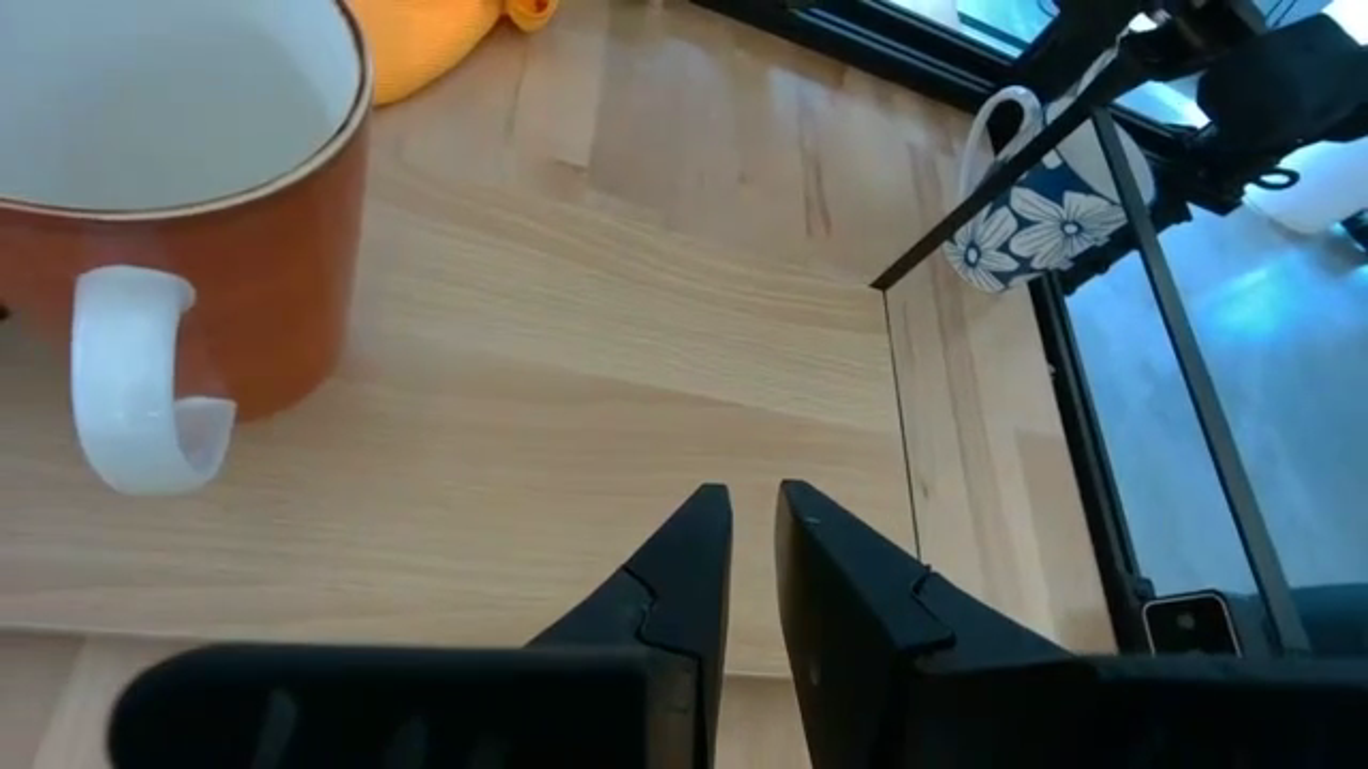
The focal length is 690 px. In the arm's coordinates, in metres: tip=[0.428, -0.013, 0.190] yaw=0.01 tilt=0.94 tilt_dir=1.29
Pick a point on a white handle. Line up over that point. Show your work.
White handle: pixel (154, 436)
Where the gripper would land: (557, 664)
Offset right in the image ≈ -0.101 m
Offset up in the image ≈ 0.021 m
Image right, in the arm's axes = (cos(yaw), sin(yaw)) = (cos(0.01), sin(0.01)) = (1.000, 0.010)
Image up, in the arm's axes = (-sin(yaw), cos(yaw)) = (-0.010, 1.000)
Move = offset right · image right + offset up · image up = -0.101 · (1.000, 0.010) + 0.021 · (-0.010, 1.000) = (-0.101, 0.020) m
Goal = tip + move = (0.428, -0.013) + (-0.101, 0.020) = (0.327, 0.007) m
Length of the move = √((-0.101)² + 0.020²) = 0.103 m
Lined up before moving (within 0.02 m)? 0.103 ≥ 0.02, so no
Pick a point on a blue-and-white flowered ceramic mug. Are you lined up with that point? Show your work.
Blue-and-white flowered ceramic mug: pixel (1056, 214)
Where the gripper would land: (557, 664)
Offset right in the image ≈ 0.265 m
Offset up in the image ≈ 0.259 m
Image right, in the arm's axes = (cos(yaw), sin(yaw)) = (cos(0.01), sin(0.01)) = (1.000, 0.010)
Image up, in the arm's axes = (-sin(yaw), cos(yaw)) = (-0.010, 1.000)
Move = offset right · image right + offset up · image up = 0.265 · (1.000, 0.010) + 0.259 · (-0.010, 1.000) = (0.262, 0.262) m
Goal = tip + move = (0.428, -0.013) + (0.262, 0.262) = (0.690, 0.249) m
Length of the move = √(0.262² + 0.262²) = 0.371 m
Lined up (within 0.02 m)? 0.371 ≥ 0.02, so no
